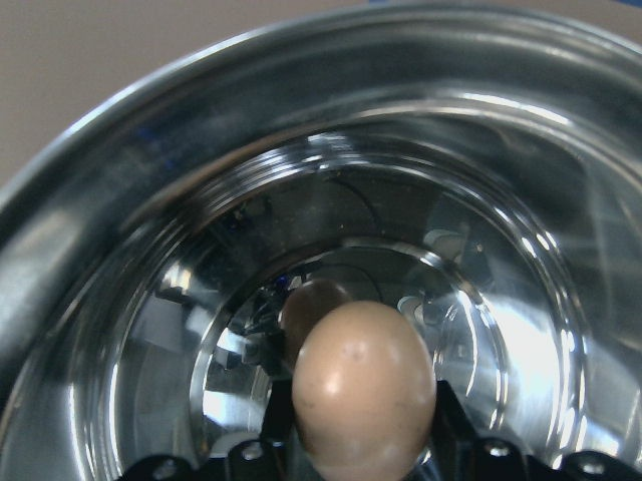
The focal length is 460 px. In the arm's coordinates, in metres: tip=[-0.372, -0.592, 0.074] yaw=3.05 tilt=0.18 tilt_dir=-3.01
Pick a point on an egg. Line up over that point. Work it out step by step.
Egg: pixel (363, 390)
Spot straight below the gripper: (359, 408)
Error right in the picture ≈ -0.008 m
Error up in the picture ≈ 0.020 m
Picture right, in the arm's axes = (cos(yaw), sin(yaw)) = (cos(3.05), sin(3.05)) = (-0.996, 0.091)
Picture up, in the arm's axes = (-sin(yaw), cos(yaw)) = (-0.091, -0.996)
Move = error right * picture right + error up * picture up = -0.008 * (-0.996, 0.091) + 0.020 * (-0.091, -0.996) = (0.006, -0.021) m
Goal = tip + move = (-0.372, -0.592) + (0.006, -0.021) = (-0.366, -0.613) m
Length of the move = sqrt(0.006^2 + (-0.021)^2) = 0.022 m
Lined up to begin with (within 0.02 m)? 0.022 >= 0.02, so no
